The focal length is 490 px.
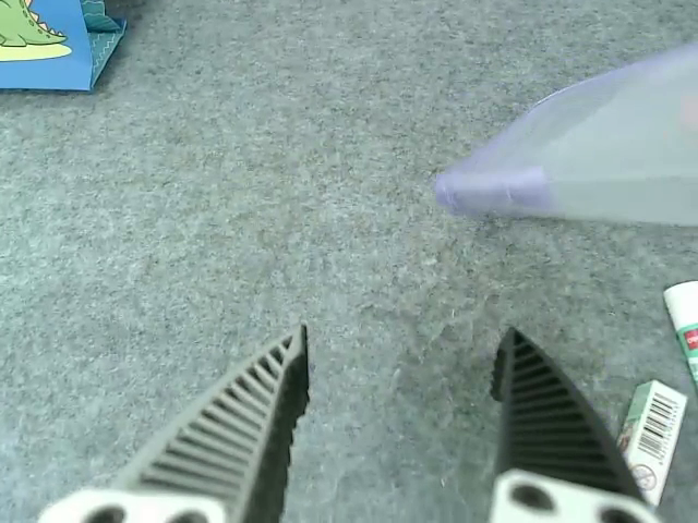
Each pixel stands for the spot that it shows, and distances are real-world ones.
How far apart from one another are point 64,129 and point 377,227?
242 mm

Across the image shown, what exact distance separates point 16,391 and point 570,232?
0.318 m

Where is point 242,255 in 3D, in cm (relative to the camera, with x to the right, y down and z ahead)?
(-6.2, -0.4, 29.3)

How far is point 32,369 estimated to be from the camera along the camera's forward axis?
0.888 ft

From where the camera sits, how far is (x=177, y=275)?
0.291m

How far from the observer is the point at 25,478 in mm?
244

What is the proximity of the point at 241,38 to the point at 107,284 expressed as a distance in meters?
0.218

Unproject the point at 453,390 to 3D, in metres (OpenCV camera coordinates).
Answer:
(0.053, 0.064, 0.245)

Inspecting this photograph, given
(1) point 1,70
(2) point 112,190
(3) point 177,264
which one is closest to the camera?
(3) point 177,264

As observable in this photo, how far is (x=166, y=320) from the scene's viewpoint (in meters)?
0.277

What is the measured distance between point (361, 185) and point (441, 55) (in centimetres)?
12.8

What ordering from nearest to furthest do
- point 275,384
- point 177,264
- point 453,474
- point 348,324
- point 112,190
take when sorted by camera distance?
1. point 275,384
2. point 453,474
3. point 348,324
4. point 177,264
5. point 112,190

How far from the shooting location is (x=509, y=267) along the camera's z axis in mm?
274

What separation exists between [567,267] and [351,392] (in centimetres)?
13.6

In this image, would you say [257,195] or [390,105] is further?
[390,105]

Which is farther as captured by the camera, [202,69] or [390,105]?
[202,69]

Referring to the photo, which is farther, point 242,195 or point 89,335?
point 242,195

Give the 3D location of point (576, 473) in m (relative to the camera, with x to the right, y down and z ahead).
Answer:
(0.038, 0.035, 0.081)

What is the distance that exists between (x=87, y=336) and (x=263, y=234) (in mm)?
113

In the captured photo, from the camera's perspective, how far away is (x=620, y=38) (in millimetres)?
351

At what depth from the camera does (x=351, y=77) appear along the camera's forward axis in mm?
354

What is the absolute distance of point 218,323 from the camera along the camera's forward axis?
0.274 m

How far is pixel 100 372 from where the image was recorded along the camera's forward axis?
267mm
